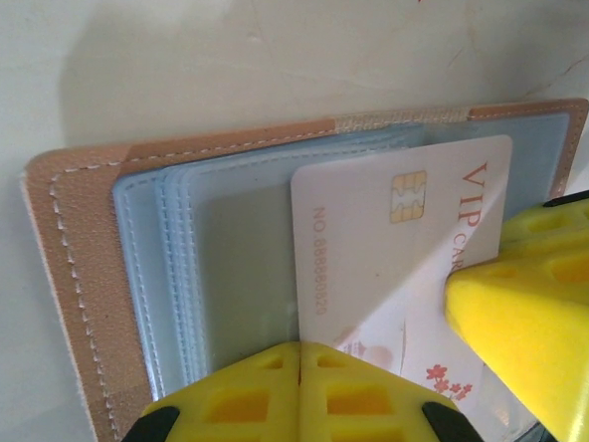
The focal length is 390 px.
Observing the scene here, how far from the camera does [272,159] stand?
72 millimetres

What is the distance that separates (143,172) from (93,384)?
0.135 ft

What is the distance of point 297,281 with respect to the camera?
82mm

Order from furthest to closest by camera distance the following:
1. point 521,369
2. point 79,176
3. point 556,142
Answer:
point 556,142 → point 521,369 → point 79,176

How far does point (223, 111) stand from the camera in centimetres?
7.2

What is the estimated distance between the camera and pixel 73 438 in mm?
79

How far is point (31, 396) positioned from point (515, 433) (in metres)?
0.28

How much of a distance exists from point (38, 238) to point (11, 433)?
4.1cm

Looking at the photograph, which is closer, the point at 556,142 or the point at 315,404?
the point at 315,404

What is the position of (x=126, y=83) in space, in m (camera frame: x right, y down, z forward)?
(-0.027, -0.022, 0.062)

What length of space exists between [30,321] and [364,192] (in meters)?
0.07

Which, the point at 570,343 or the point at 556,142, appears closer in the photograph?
the point at 570,343

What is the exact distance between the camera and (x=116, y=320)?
7.0 centimetres

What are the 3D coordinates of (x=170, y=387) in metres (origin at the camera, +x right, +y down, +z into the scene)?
(-0.025, 0.034, 0.080)

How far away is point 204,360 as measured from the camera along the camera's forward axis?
0.257ft

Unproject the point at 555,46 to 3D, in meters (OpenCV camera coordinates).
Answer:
(0.083, -0.055, 0.122)

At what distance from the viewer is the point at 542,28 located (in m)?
0.12

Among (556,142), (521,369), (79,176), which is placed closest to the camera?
(79,176)

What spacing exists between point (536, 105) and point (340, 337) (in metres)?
0.09

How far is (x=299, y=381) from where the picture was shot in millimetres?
72

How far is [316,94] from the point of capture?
3.21 inches

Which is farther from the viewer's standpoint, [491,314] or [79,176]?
[491,314]

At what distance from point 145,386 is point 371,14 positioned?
3.53 inches
